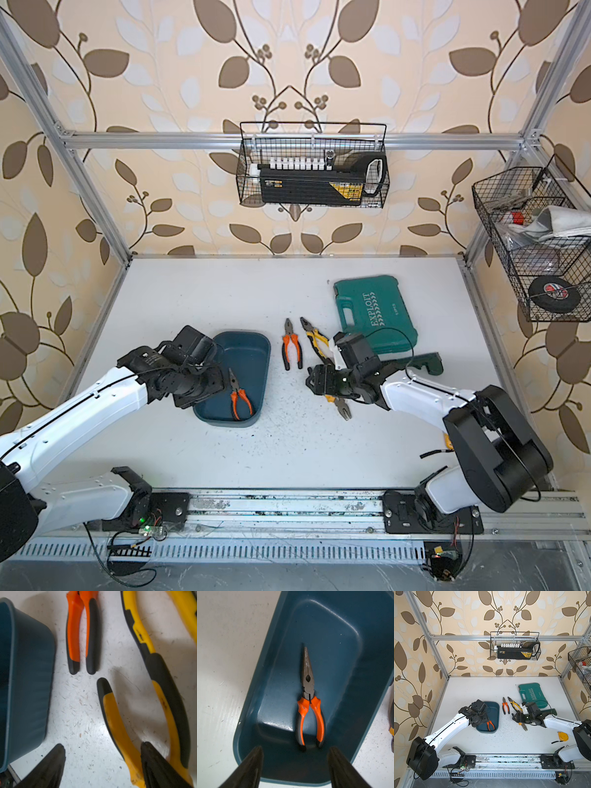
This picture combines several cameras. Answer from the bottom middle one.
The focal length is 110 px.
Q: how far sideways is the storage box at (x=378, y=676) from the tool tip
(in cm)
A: Right: 12.2 cm
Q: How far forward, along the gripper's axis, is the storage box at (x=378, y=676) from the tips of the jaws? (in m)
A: 0.093 m
